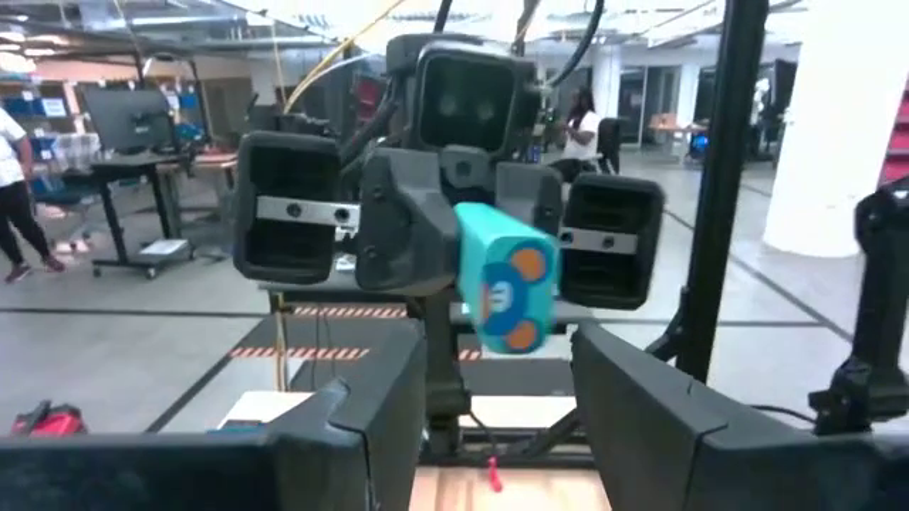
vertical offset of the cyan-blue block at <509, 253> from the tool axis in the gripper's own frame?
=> Target offset 1.0 inches up.
